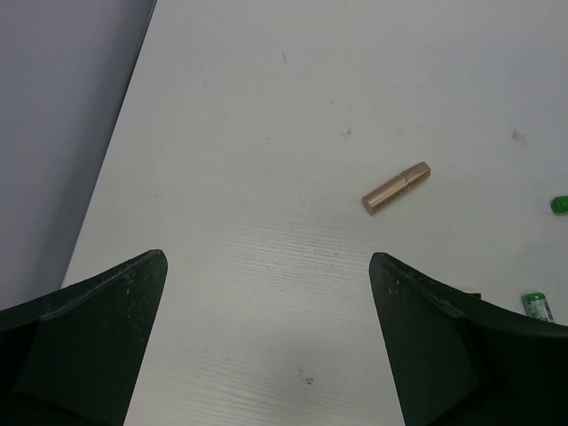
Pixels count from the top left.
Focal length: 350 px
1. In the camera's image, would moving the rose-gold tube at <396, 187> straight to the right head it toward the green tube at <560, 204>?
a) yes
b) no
a
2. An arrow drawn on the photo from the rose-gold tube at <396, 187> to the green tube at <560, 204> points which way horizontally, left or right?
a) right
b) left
a
